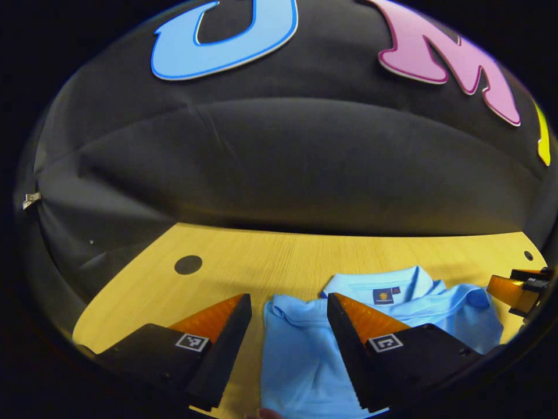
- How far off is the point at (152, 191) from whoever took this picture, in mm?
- Roughly 342 mm.
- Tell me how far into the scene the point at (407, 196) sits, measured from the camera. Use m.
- Roughly 0.249 m.
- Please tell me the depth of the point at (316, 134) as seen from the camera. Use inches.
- Roughly 8.8 in.
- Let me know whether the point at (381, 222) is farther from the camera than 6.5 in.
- Yes.
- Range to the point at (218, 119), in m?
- Roughly 0.228 m.
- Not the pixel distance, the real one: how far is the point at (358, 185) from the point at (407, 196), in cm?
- Roughly 8.9 cm.
